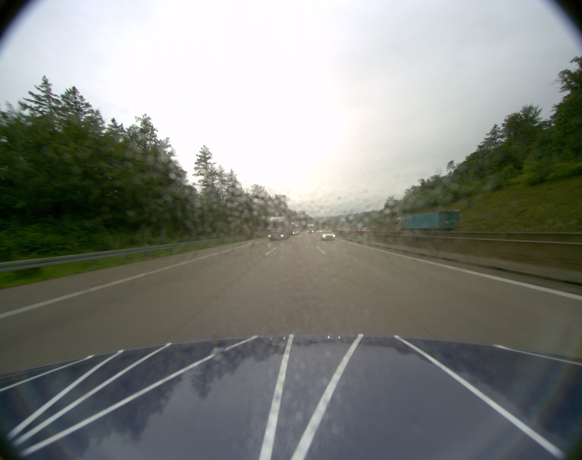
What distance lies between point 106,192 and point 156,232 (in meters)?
6.88

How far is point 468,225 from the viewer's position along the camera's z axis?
25.8m

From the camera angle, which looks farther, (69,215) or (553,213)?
(553,213)

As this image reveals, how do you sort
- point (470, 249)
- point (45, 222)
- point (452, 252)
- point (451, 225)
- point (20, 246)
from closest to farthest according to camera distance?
point (470, 249) → point (452, 252) → point (20, 246) → point (45, 222) → point (451, 225)

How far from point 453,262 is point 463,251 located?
0.58m

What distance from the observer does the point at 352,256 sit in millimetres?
12281

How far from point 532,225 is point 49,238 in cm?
4683

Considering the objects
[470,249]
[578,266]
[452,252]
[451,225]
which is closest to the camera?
[578,266]

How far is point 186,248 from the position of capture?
757 inches

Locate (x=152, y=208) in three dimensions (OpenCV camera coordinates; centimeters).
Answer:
(-1305, -223, 1913)

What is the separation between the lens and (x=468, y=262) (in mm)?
8210

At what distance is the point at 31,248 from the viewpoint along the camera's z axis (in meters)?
10.3

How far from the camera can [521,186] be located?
3700 cm

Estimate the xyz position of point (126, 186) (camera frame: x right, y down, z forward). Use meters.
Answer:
(-12.33, -3.41, 15.25)

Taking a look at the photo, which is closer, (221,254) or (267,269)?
(267,269)

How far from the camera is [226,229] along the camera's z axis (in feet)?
131

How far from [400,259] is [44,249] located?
1885cm

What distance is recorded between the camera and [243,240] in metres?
32.7

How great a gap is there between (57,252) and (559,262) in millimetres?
21666

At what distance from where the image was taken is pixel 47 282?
24.4 ft

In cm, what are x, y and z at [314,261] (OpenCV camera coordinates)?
(114, 153, 1066)

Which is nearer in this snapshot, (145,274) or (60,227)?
(145,274)

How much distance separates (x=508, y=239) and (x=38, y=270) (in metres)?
19.3
